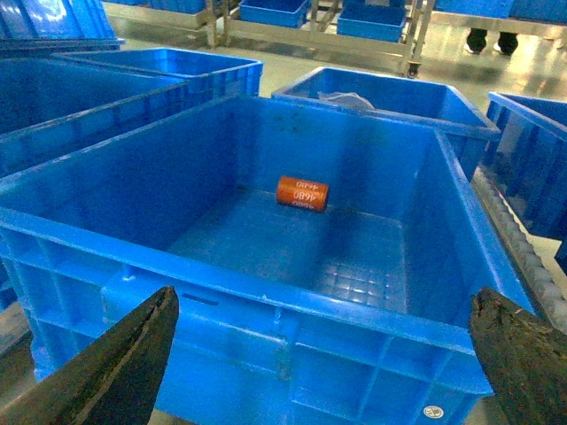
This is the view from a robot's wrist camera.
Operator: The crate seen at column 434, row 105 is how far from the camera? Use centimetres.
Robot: It's about 91.5 cm away.
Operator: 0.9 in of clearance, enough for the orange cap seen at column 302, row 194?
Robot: no
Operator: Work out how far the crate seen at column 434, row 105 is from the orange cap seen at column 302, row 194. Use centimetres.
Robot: About 56.3 cm, straight-line.
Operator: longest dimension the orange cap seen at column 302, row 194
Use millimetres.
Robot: About 79 mm.
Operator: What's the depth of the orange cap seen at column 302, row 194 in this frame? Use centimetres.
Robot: 56.3 cm or so.
